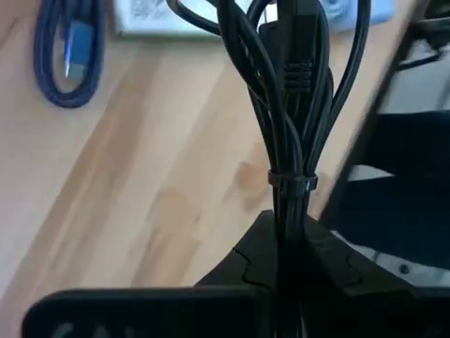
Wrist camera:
Q1. Guess how far the plug is from the lens. Use millimetres.
A1. 149 mm

Q2. how big is the plug lengthwise
Use millimetres.
A2. 28 mm

